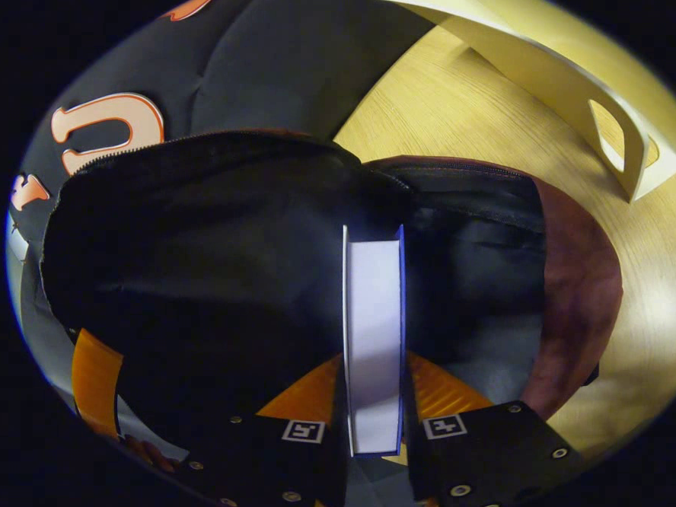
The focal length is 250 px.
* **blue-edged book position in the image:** 372,317
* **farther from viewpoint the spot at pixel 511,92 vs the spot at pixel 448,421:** The spot at pixel 511,92.
